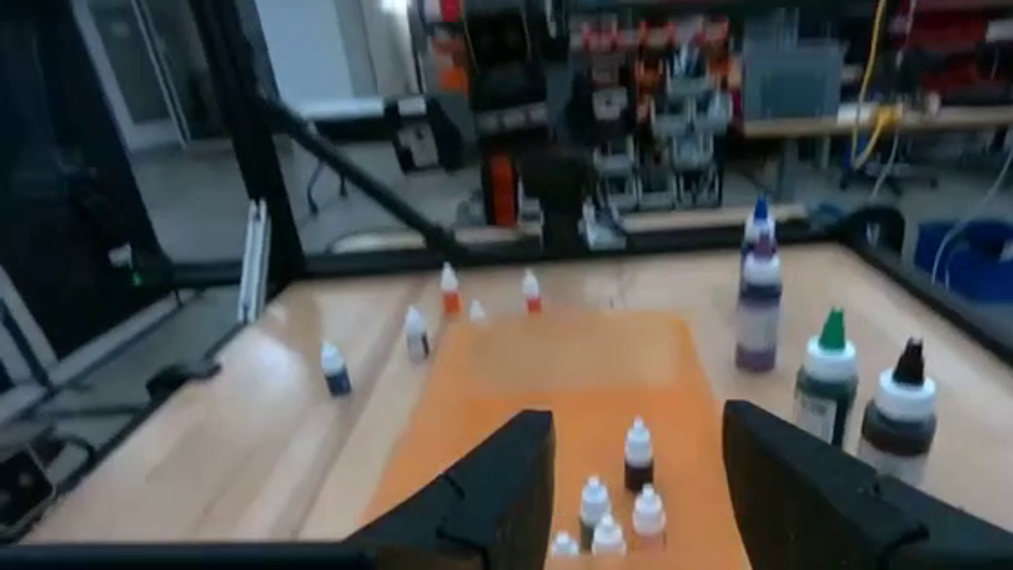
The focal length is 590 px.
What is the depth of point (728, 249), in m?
0.77
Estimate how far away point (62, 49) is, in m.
2.34
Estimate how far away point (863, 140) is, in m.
2.12
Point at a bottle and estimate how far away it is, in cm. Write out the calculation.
Pixel: (828, 376)
Endpoints: (801, 368), (857, 382)
Span in pixels = sqrt((857 - 801)^2 + (382 - 368)^2) = 58 px
Actual span ≈ 3.2 cm
Depth = focal length * actual span / span in pixels = 590 * 3.2 / 58 = 32.6 cm
